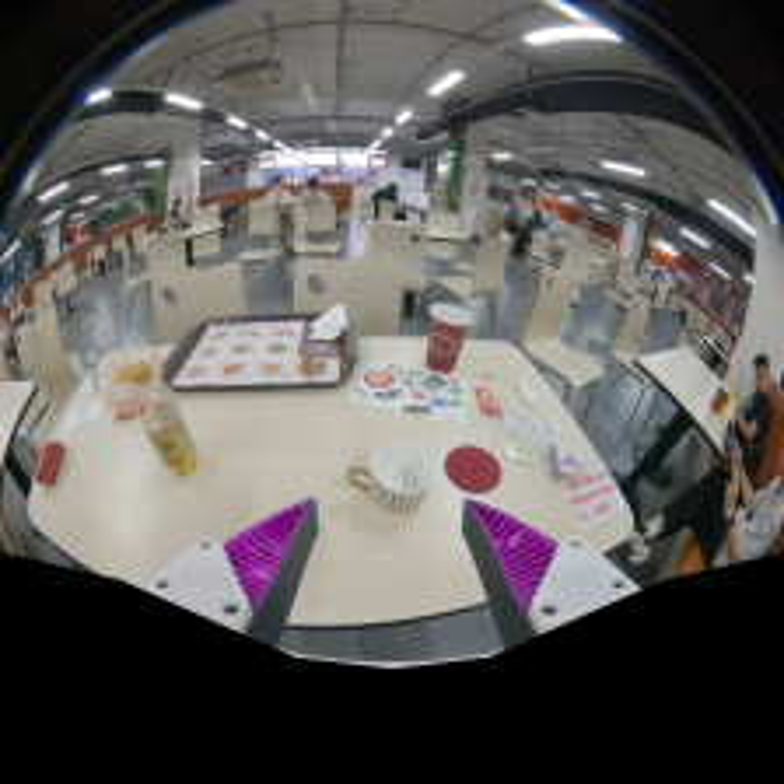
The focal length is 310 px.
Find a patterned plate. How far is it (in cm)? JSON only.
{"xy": [407, 393], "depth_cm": 56.8}
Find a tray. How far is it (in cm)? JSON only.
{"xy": [257, 351], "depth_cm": 61.5}
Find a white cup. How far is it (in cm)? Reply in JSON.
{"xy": [400, 477], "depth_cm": 40.9}
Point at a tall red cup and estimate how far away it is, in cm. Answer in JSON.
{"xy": [446, 337], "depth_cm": 57.9}
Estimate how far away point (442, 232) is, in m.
2.189
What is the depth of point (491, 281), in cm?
195.4
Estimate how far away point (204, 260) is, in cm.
360.3
